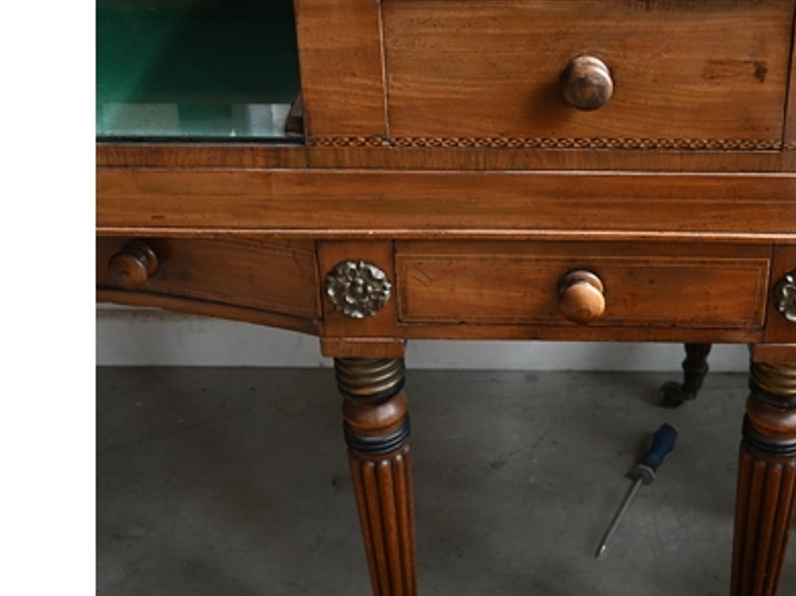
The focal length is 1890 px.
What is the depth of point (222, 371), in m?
2.623
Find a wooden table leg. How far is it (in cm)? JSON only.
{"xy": [385, 513], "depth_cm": 182.7}
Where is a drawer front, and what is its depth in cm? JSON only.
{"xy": [591, 72], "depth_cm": 155.1}
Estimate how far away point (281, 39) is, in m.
1.795
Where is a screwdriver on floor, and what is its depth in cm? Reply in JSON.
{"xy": [642, 474], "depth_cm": 234.1}
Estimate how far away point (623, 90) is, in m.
1.581
